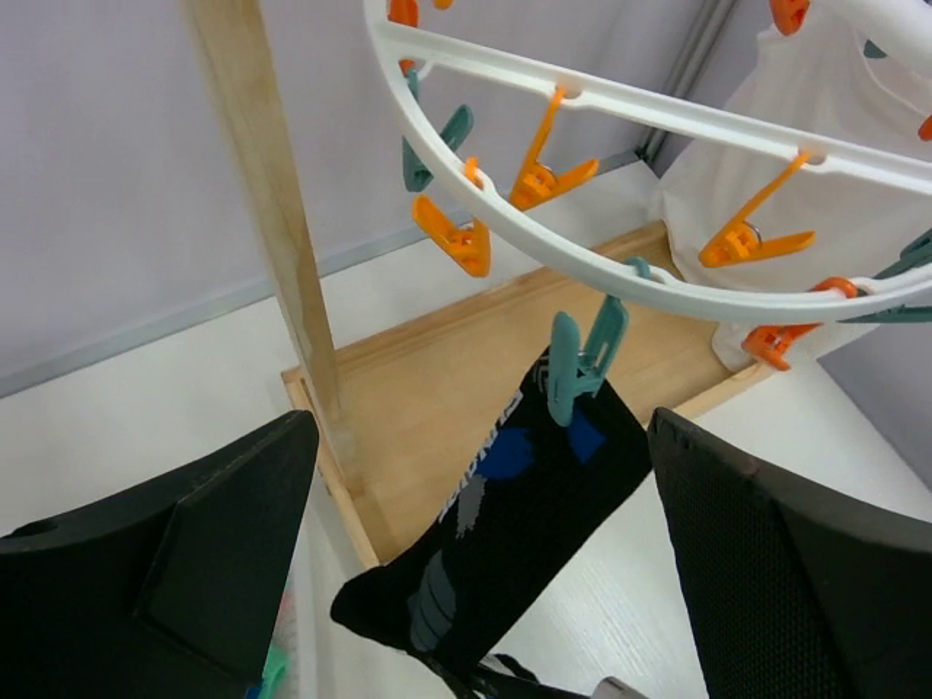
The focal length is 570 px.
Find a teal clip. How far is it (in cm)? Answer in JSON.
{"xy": [577, 372], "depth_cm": 24.0}
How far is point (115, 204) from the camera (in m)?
0.51
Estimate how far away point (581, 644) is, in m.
0.55
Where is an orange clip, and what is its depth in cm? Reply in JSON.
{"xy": [765, 342], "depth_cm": 23.8}
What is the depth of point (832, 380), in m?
0.71
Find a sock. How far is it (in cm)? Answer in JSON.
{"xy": [542, 484], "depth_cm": 26.0}
